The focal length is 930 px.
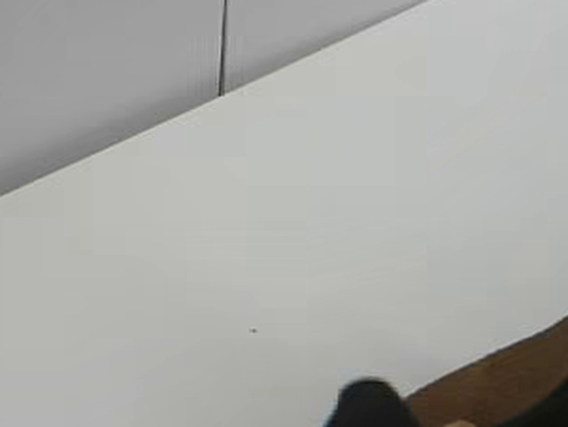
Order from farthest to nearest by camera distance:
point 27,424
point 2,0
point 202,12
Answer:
point 202,12 → point 2,0 → point 27,424

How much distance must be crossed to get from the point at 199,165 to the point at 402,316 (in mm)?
178

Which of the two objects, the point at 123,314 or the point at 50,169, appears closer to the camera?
the point at 123,314

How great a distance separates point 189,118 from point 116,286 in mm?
174

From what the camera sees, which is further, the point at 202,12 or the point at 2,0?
the point at 202,12

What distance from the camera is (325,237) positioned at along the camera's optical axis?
567 millimetres

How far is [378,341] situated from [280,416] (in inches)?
3.06

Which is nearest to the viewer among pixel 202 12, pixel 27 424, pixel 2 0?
pixel 27 424

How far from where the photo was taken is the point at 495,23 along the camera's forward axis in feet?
2.64

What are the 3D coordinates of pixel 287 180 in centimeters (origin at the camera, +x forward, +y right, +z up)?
(60.8, 0.3, 2.1)

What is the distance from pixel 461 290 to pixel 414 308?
0.03m

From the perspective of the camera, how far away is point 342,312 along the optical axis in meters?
0.52

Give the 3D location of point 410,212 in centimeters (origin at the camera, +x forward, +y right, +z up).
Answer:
(59.4, 8.1, 0.1)

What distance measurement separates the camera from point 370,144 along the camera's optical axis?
64.9cm

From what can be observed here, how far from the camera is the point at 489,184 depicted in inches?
24.60

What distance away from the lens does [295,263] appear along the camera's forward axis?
546mm

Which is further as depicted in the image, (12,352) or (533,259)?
(533,259)

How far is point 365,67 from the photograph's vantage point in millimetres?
729

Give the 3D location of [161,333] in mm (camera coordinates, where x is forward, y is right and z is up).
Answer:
(493, -65, -64)

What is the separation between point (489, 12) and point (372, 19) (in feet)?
0.36

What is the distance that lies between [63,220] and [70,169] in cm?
5.0

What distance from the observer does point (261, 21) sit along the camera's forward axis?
0.69m

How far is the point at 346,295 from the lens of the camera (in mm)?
529
